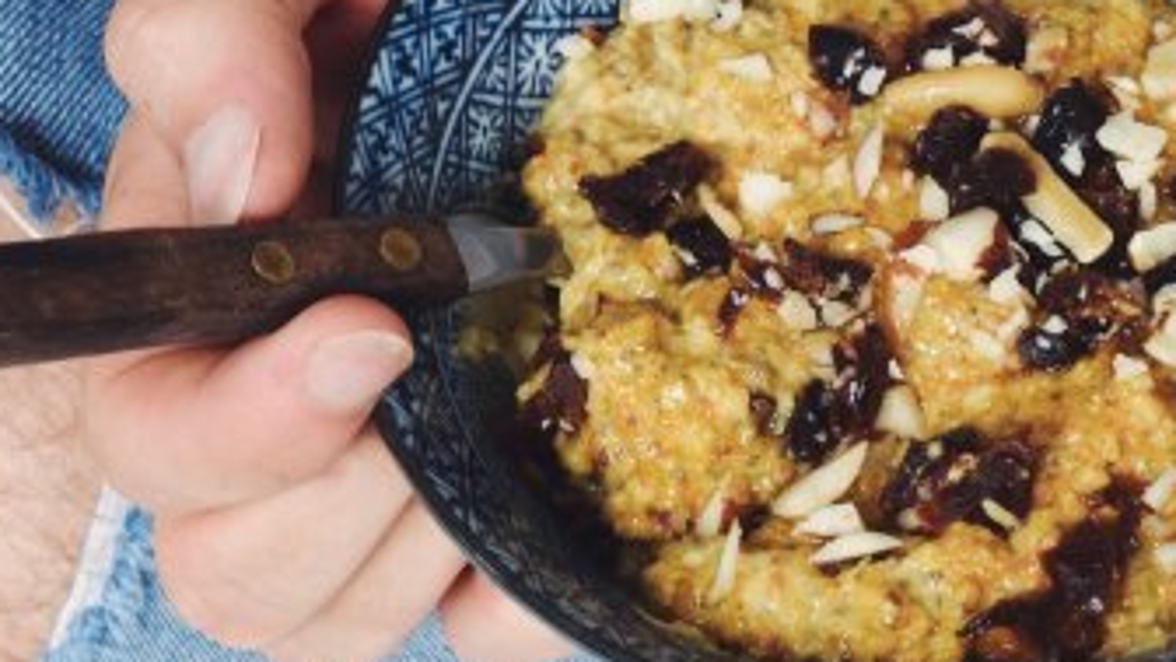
depth of the raisin at x=1062, y=593
Answer: approximately 50.0 centimetres
Find the true width of the sliced almond at x=964, y=92.
Answer: approximately 0.6 centimetres
What's the depth of the sliced almond at x=964, y=92 in this frame?
Answer: approximately 53.5 centimetres
